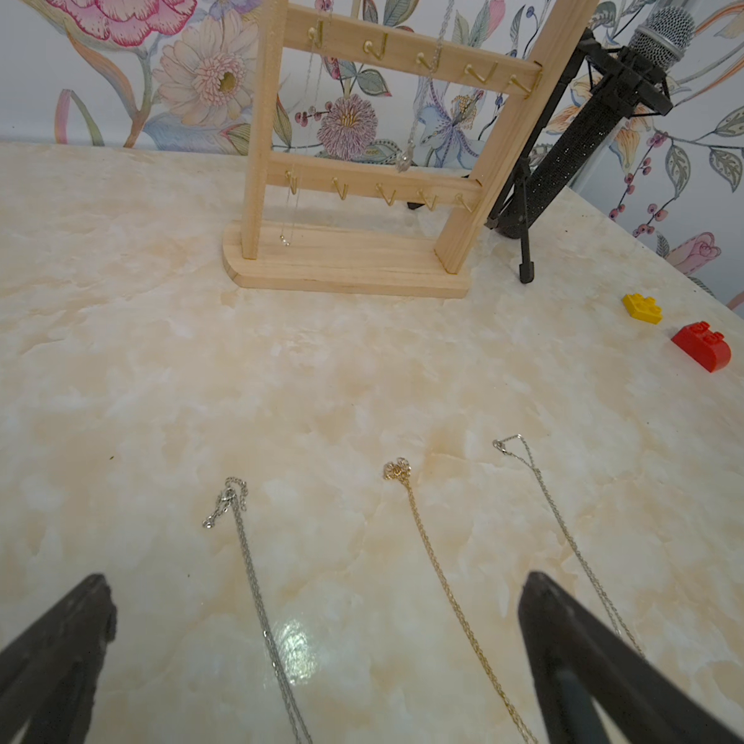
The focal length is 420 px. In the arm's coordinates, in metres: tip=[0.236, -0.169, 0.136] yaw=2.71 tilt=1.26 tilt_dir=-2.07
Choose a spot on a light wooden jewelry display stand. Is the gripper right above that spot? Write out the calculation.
Light wooden jewelry display stand: at (341, 265)
Going straight down, the gripper lands at: (257, 699)
Offset right in the image: about 0.046 m
Offset up in the image: about 0.310 m
Image right, in the arm's axes = (cos(yaw), sin(yaw)) = (cos(2.71), sin(2.71)) = (-0.908, 0.418)
Image up, in the arm's axes = (-sin(yaw), cos(yaw)) = (-0.418, -0.908)
Move = offset right * image right + offset up * image up = 0.046 * (-0.908, 0.418) + 0.310 * (-0.418, -0.908) = (-0.171, -0.262) m
Goal = tip + move = (0.236, -0.169) + (-0.171, -0.262) = (0.065, -0.431) m
Length of the move = sqrt((-0.171)^2 + (-0.262)^2) = 0.313 m
Lined up (within 0.02 m)? 0.313 >= 0.02, so no
